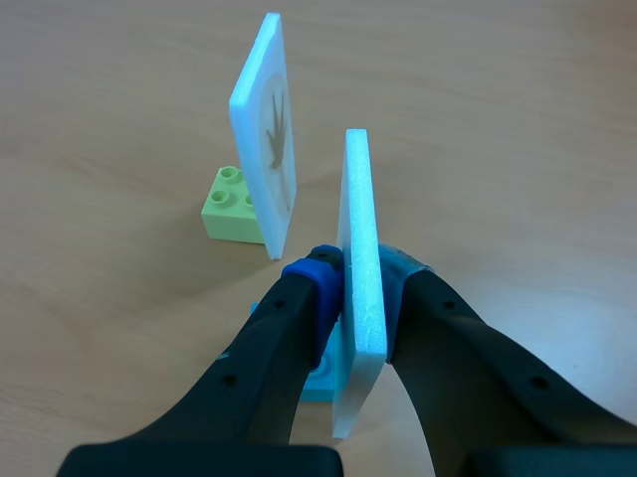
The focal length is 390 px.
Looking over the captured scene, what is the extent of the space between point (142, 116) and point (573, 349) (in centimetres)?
26.9

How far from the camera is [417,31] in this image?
0.331 metres

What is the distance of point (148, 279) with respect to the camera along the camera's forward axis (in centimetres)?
17.9

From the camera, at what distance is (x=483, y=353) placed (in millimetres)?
69

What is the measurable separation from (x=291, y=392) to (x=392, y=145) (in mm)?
189

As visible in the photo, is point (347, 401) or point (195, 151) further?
point (195, 151)

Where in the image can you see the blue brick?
(320, 378)

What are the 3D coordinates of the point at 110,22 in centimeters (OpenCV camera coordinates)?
(-17.3, -18.5, 31.8)

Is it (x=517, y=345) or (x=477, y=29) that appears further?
(x=477, y=29)

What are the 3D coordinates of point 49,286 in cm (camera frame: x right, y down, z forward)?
(-12.3, 1.8, 17.4)

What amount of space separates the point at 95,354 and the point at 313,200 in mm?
123

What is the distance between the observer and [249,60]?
117 mm

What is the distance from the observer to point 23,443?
13.8 centimetres

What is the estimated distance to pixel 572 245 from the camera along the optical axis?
7.91 inches

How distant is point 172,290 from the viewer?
0.577 feet

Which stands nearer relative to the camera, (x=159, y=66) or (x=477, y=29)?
(x=159, y=66)

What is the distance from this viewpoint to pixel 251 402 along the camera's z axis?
0.061 meters

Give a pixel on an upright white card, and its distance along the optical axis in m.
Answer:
(358, 190), 0.103 m

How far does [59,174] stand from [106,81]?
3.61 inches
